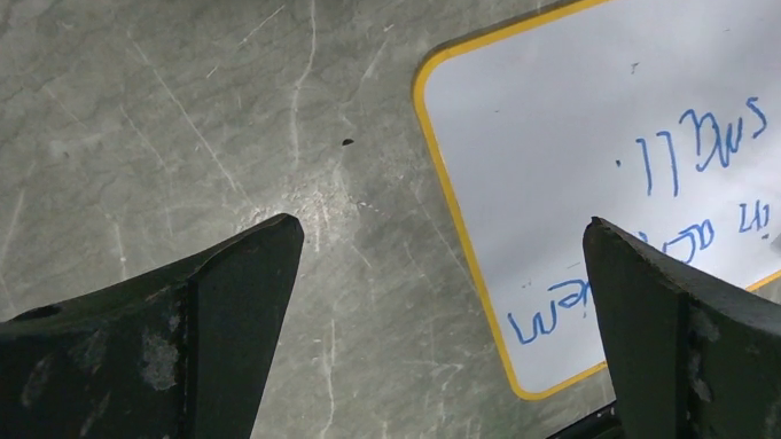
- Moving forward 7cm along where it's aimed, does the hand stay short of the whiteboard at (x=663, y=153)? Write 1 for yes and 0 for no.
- 1
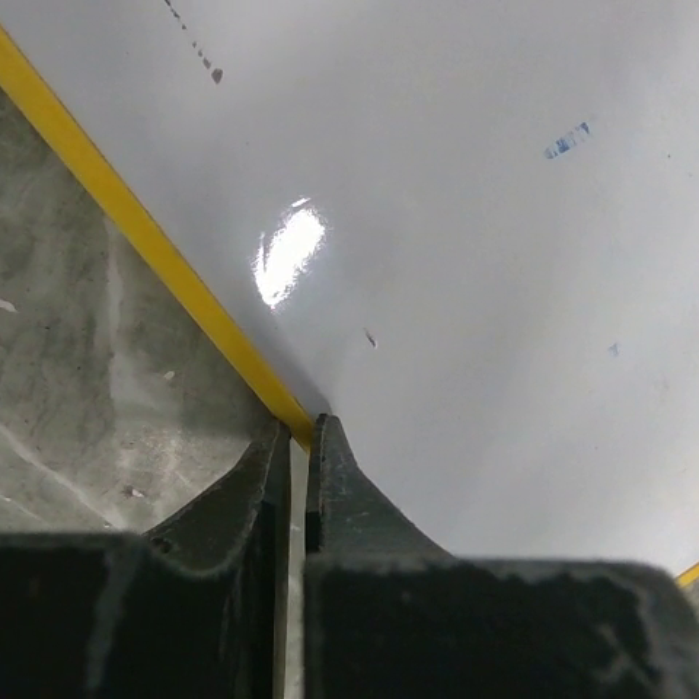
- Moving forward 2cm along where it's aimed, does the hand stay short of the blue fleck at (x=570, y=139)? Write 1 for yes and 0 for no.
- 1
